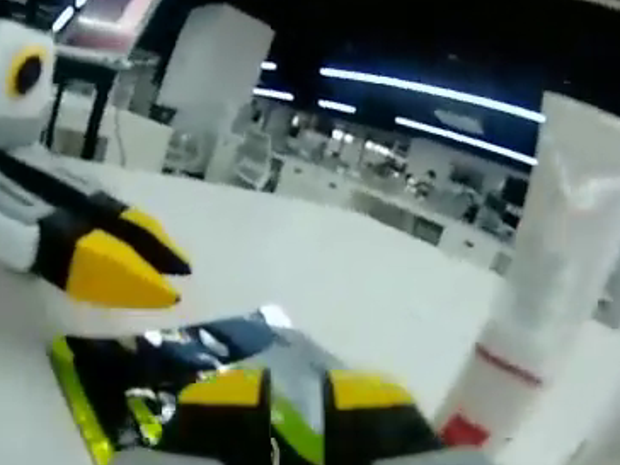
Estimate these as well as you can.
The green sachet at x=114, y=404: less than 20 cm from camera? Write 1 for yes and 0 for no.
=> 1
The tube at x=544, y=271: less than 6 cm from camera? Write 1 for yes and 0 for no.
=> 0
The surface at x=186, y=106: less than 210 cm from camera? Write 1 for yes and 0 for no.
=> 0
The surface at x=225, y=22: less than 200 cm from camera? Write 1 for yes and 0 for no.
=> 0
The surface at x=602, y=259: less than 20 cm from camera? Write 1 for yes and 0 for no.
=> 1
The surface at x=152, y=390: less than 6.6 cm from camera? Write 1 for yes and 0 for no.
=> 0
